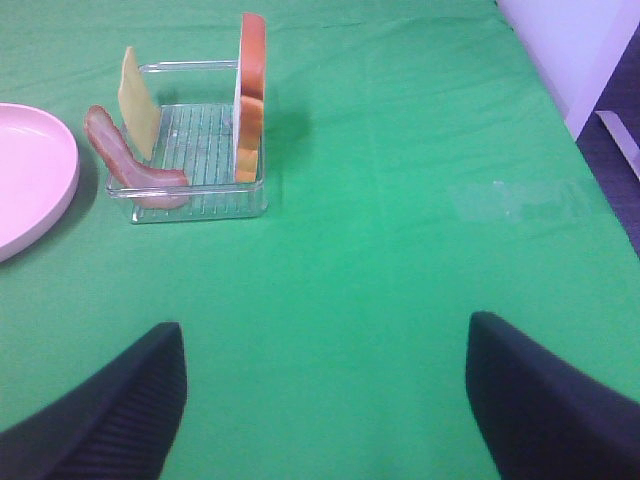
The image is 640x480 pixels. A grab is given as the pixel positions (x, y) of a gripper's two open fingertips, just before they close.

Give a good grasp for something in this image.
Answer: [[109, 95], [157, 96]]

